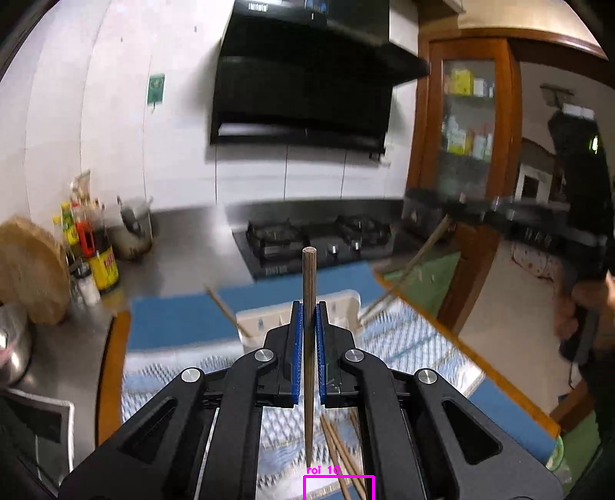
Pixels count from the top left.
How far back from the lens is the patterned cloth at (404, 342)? ~46.0 cm
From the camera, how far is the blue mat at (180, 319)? ~46.1 cm
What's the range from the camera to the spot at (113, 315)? ~44.3 cm
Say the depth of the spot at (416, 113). ~124.3 cm
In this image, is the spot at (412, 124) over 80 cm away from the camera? yes
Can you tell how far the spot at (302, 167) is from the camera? ~110.9 cm
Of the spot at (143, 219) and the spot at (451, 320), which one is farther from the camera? the spot at (451, 320)
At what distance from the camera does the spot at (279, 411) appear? ~31.1 cm
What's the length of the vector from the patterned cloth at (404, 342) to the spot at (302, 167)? ~91.6 cm
